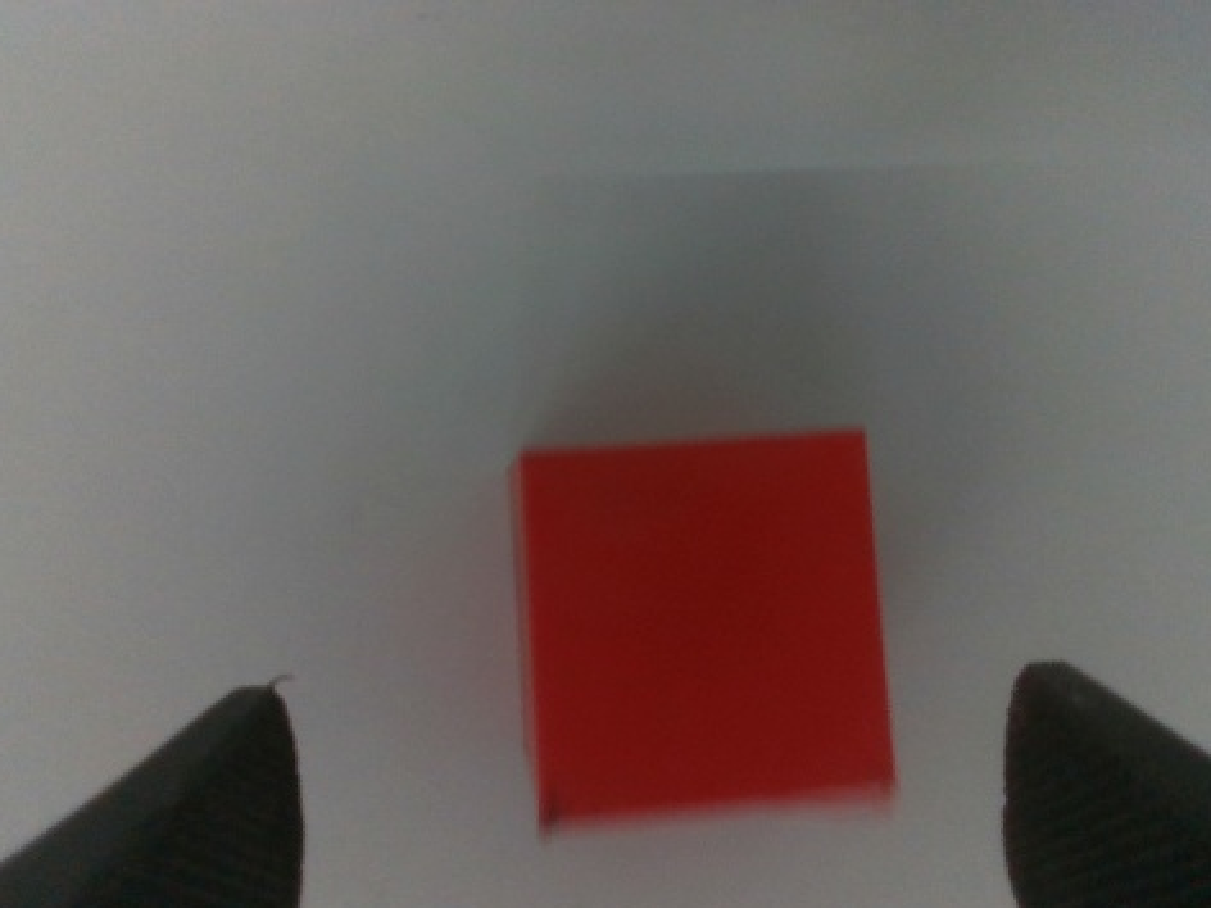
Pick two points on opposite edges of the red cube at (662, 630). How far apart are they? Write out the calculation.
True span ≈ 5.2 cm
Opposite edges: (525, 642), (881, 611)
Span in pixels = √((881 − 525)² + (642 − 611)²) = 357 px
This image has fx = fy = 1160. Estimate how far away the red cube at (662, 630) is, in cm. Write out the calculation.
Depth = focal length × true span / span in pixels = 1160 × 5.2 / 357 = 16.9 cm
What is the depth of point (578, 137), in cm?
21.7
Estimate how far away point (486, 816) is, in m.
0.20
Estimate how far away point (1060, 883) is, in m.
0.11
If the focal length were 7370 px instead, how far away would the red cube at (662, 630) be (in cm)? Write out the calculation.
Depth = focal length × true span / span in pixels = 7370 × 5.2 / 357 = 107.4 cm
